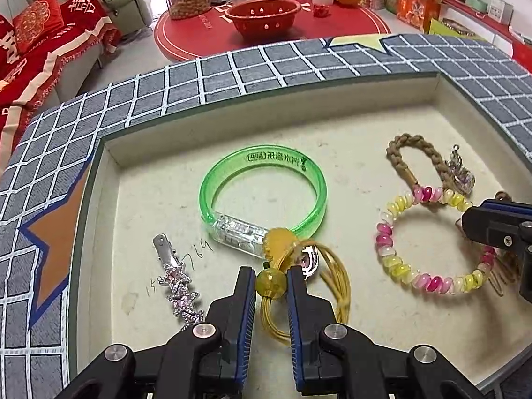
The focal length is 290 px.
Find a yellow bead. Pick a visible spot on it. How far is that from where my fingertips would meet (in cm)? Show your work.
Where the fingertips would meet: pixel (271, 277), depth ≈ 13.1 cm
Yellow bead: pixel (270, 281), depth ≈ 12.0 cm
Forward = object depth - fingertip depth = 12.0 - 13.1 = -1.1 cm
Right of the fingertips ≈ -0.1 cm
Down from the fingertips ≈ -0.1 cm
Straight-line distance = √(forward² + right² + down²) = √((-1.1)² + (-0.1)² + (-0.1)²) = 1.1 cm
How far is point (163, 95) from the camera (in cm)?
27.9
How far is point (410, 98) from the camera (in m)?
0.220
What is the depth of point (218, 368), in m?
0.067
